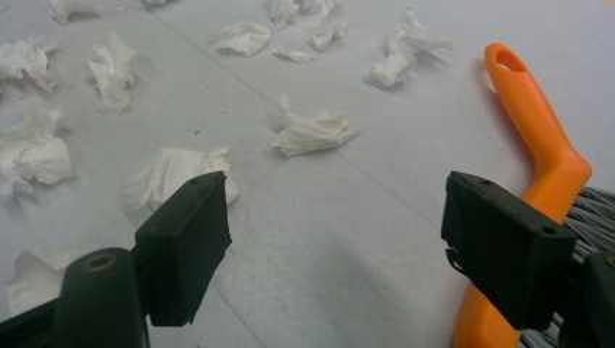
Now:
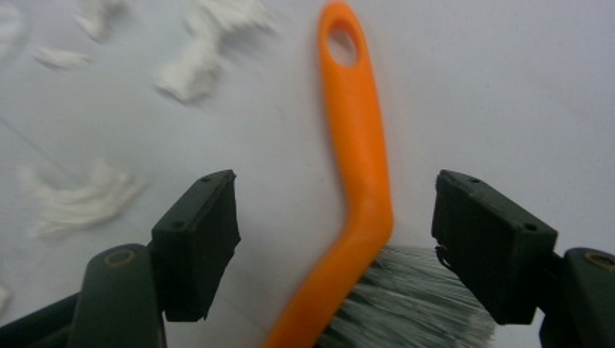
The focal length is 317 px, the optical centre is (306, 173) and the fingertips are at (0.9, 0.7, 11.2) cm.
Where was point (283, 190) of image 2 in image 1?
[472, 152]
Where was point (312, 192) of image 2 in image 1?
[496, 156]
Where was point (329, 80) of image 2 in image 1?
[502, 82]
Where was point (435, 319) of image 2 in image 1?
out of view
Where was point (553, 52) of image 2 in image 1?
out of view
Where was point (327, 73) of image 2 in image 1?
[499, 78]
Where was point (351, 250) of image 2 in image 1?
[556, 187]
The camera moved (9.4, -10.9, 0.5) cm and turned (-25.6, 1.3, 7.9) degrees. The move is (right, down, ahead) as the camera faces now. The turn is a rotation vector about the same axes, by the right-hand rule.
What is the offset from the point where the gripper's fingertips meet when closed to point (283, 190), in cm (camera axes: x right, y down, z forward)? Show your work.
Same point in image 1: (472, 152)
Lens distortion: small
With the camera's turn undone = (472, 152) rotated by (25.6, -1.3, -7.9) degrees = (473, -32)
Disparity in y = -32 - 190 = -222 px
Pixels from centre = -32 - 173 = -205 px
Depth = (focal length · move down - pixels from centre · move ahead) / disparity = (317 · (-10.9) - (-205) · 0.5) / (-222) = (-3455.3 - (-102.5)) / (-222) = -3352.8 / (-222) = 15.1 cm
Right of the camera = (x - centre x) · depth / focal length = (283 - 306) · 15.1 / 317 = -1.1 cm
Down from the camera = (y - centre y) · depth / focal length = (190 - 173) · 15.1 / 317 = 0.8 cm
From the fingertips = (right, down, depth) - fingertips = (-1.1, 0.8, 15.1) - (0.9, 0.7, 11.2) = (-2.0, 0.1, 3.9) cm
Is that point where the fingertips would close? no
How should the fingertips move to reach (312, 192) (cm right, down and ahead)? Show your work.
Same point in image 1: (496, 156)
Lens distortion: small
With the camera's turn undone = (496, 156) rotated by (25.6, -1.3, -7.9) degrees = (500, -30)
Disparity in y = -30 - 192 = -222 px
Pixels from centre = -30 - 173 = -203 px
Depth = (focal length · move down - pixels from centre · move ahead) / disparity = (317 · (-10.9) - (-203) · 0.5) / (-222) = (-3455.3 - (-101.5)) / (-222) = -3353.8 / (-222) = 15.1 cm
Right of the camera = (x - centre x) · depth / focal length = (312 - 306) · 15.1 / 317 = 0.3 cm
Down from the camera = (y - centre y) · depth / focal length = (192 - 173) · 15.1 / 317 = 0.9 cm
From the fingertips = (right, down, depth) - fingertips = (0.3, 0.9, 15.1) - (0.9, 0.7, 11.2) = (-0.6, 0.2, 3.9) cm
Is that point where the fingertips would close? no
